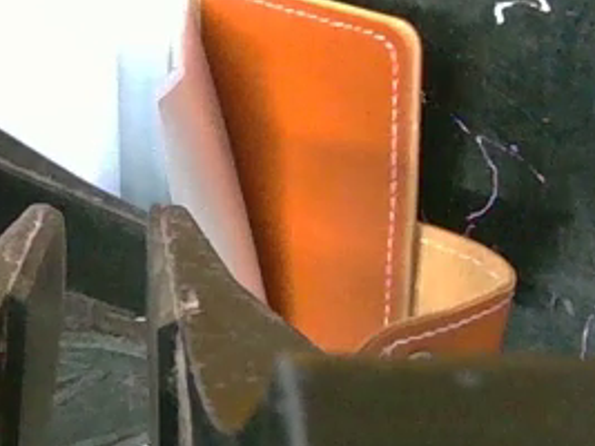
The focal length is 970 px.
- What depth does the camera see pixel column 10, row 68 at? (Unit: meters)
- Around 0.256 m
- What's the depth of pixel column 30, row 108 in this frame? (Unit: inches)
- Around 10.1 in
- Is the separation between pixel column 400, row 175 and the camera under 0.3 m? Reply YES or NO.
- YES
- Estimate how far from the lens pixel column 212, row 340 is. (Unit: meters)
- Around 0.092 m
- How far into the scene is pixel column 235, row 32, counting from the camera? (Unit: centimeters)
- Around 21.3 cm
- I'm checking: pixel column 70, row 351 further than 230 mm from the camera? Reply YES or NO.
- NO
